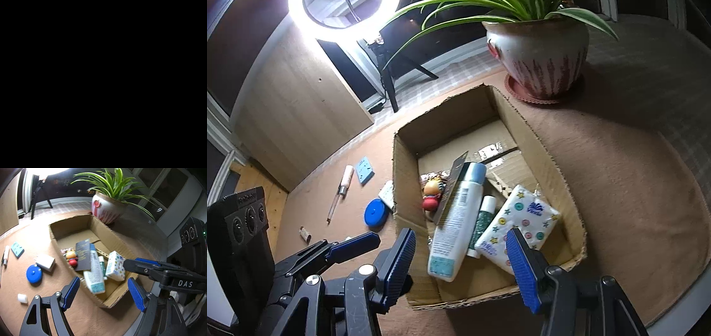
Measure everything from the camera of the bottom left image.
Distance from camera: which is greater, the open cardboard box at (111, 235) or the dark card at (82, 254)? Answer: open cardboard box
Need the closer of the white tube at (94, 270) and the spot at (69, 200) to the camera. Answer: white tube at (94, 270)
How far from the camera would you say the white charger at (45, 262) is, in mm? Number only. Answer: 160
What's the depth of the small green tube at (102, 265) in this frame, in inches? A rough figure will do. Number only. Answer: 8
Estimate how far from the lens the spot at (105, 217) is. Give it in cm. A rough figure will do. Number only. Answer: 31
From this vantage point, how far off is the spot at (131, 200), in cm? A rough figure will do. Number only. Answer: 111
